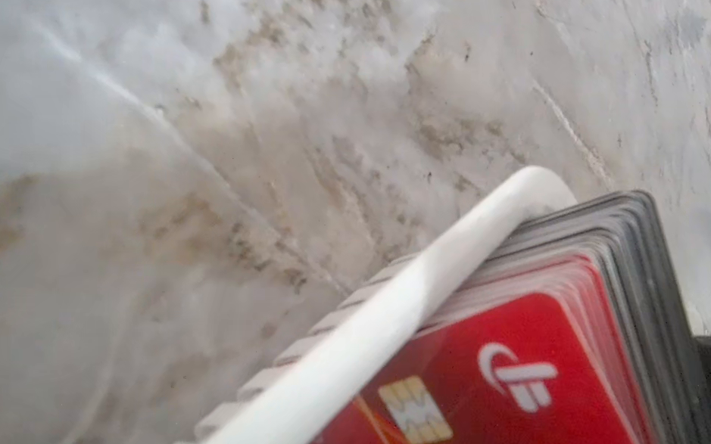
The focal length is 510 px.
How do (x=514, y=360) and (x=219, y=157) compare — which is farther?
(x=219, y=157)

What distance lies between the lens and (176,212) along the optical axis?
92 mm

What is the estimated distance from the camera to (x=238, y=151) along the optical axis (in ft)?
0.339

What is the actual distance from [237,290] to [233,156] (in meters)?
0.025

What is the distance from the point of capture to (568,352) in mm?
63

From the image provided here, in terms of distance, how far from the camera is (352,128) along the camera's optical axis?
12.6 cm

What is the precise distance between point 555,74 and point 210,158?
0.154m

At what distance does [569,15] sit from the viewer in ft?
0.730

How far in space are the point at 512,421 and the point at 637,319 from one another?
0.092 feet

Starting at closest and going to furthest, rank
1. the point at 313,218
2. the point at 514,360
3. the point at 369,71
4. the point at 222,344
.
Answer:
the point at 514,360
the point at 222,344
the point at 313,218
the point at 369,71

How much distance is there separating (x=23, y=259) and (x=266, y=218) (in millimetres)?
42

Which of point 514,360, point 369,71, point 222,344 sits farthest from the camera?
point 369,71

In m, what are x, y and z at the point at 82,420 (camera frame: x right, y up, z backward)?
(-0.041, -0.028, -0.075)

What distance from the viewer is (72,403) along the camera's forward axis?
2.93 inches

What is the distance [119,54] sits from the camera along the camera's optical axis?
92mm

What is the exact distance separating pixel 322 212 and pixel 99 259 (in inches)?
1.86

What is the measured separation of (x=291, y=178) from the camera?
110mm

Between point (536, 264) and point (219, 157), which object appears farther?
point (219, 157)

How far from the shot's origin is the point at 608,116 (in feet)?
0.771

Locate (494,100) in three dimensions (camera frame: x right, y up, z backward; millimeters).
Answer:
(45, 35, -172)

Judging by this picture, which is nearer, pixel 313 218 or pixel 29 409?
pixel 29 409

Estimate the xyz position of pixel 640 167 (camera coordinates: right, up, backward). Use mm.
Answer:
(139, 23, -252)

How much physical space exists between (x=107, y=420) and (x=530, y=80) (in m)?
0.170
